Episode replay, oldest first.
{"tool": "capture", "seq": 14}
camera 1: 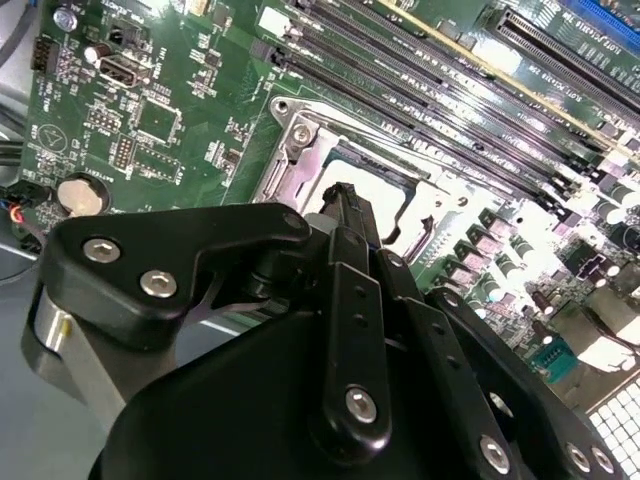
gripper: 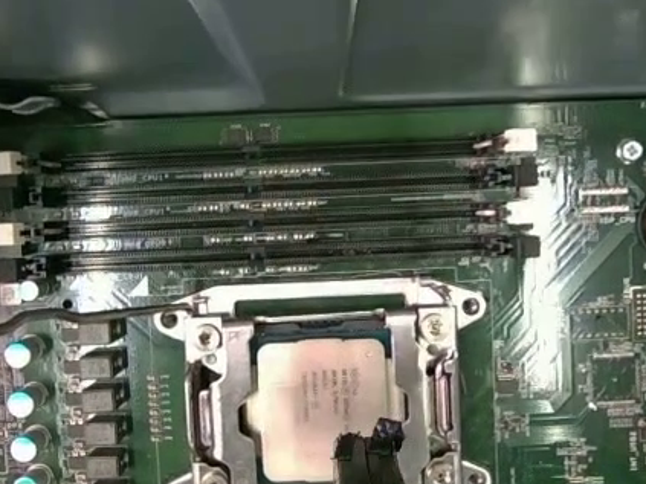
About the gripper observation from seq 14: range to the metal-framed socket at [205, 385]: 19.1 centimeters
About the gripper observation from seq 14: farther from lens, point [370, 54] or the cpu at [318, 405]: the cpu at [318, 405]
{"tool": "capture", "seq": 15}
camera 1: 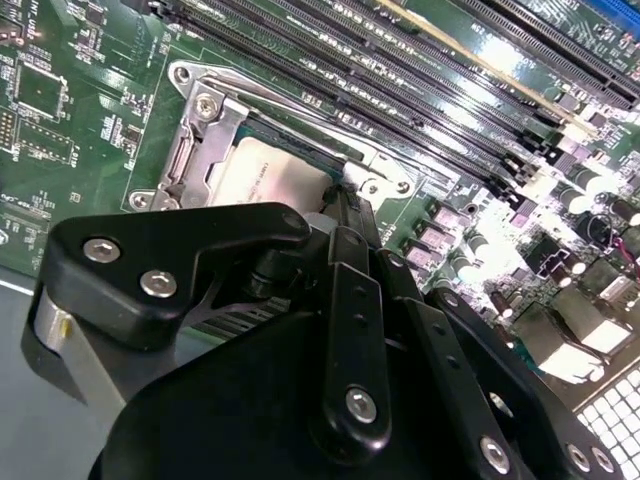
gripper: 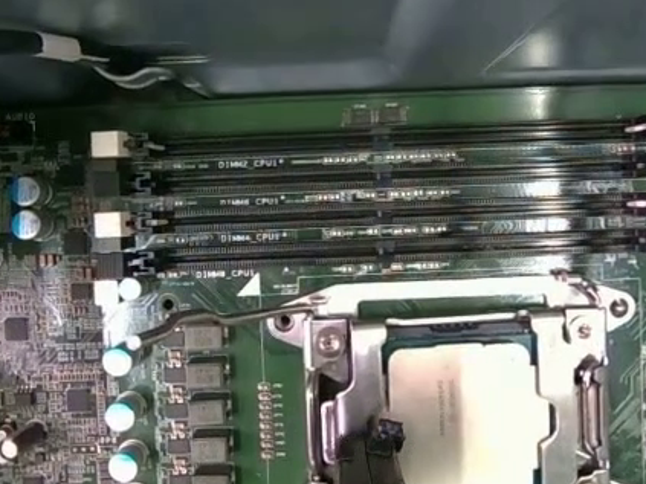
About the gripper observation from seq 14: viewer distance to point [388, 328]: 18.5 centimeters
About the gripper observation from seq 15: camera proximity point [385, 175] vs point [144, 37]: point [144, 37]
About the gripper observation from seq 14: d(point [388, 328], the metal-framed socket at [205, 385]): 6.0 centimeters
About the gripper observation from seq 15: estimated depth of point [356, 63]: 14.9 centimeters
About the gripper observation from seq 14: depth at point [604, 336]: 19.3 centimeters
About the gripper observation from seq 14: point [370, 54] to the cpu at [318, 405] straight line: 10.6 centimeters
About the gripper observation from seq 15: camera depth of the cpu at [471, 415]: 16.5 centimeters
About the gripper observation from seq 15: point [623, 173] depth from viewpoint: 16.6 centimeters
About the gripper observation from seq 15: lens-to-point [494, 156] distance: 16.8 centimeters
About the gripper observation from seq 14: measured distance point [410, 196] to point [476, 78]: 4.4 centimeters
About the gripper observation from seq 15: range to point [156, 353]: 17.3 centimeters
